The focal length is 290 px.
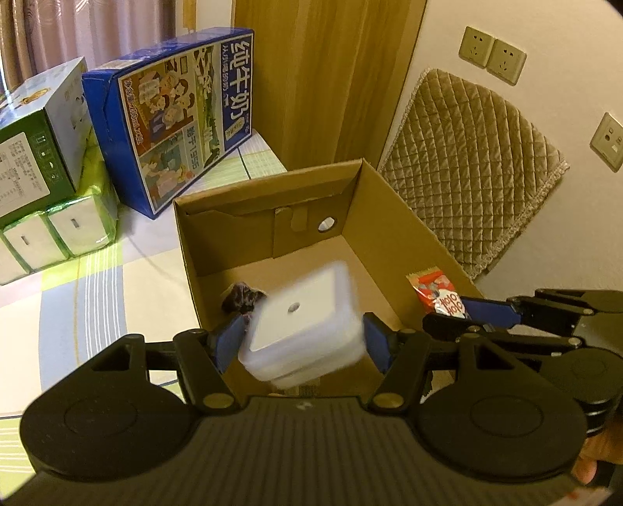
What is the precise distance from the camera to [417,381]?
6.7cm

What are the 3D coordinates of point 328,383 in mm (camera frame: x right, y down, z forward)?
(26, 145, 285)

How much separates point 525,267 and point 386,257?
0.524 metres

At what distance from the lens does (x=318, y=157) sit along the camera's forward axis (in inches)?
30.78

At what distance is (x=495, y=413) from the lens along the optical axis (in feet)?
0.154

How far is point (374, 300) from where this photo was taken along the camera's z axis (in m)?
0.356

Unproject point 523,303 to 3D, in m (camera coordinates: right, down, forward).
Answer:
(0.148, 0.038, 0.153)

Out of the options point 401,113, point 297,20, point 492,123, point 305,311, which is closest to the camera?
point 305,311

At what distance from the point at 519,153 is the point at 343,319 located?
1.935ft

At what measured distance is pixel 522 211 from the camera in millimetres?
479

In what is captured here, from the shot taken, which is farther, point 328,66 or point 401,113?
point 401,113

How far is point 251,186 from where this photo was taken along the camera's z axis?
272 millimetres

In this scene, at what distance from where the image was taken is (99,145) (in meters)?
0.321

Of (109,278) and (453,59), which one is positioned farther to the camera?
(453,59)

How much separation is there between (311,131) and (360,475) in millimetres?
739

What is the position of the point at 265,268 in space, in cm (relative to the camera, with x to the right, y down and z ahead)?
(-4.9, 2.7, 36.6)

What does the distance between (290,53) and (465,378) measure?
2.043 feet

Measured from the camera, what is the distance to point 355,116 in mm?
737

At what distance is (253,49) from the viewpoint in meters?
0.462

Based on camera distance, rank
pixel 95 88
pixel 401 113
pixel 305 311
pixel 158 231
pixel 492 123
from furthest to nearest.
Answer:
pixel 401 113 > pixel 492 123 > pixel 158 231 > pixel 95 88 > pixel 305 311

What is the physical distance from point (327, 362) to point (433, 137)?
0.689 meters

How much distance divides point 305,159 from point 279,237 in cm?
47.2

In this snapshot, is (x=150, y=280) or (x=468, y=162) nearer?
(x=150, y=280)
